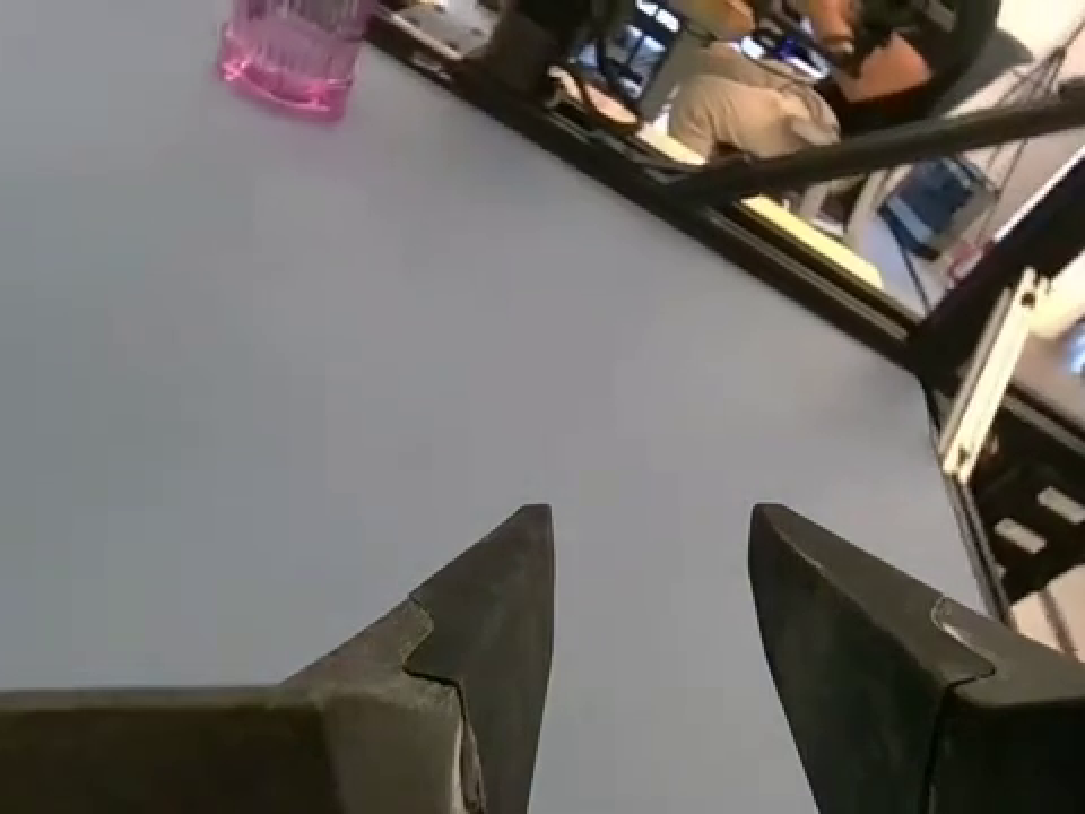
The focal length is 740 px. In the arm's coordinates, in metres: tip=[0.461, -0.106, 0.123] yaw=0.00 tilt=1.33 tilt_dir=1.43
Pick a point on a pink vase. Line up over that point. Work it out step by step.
Pink vase: pixel (297, 53)
Where the gripper would land: below the picture
Gap right in the picture ≈ -0.134 m
Gap up in the picture ≈ 0.292 m
Picture right, in the arm's axes = (cos(yaw), sin(yaw)) = (cos(0.00), sin(0.00)) = (1.000, 0.000)
Picture up, in the arm's axes = (-sin(yaw), cos(yaw)) = (0.000, 1.000)
Move = gap right × picture right + gap up × picture up = -0.134 × (1.000, 0.000) + 0.292 × (0.000, 1.000) = (-0.134, 0.292) m
New position = tip + move = (0.461, -0.106) + (-0.134, 0.292) = (0.327, 0.186) m
Distance to move = √((-0.134)² + 0.292²) = 0.321 m
Lined up before the move (within 0.02 m)? 0.321 ≥ 0.02, so no
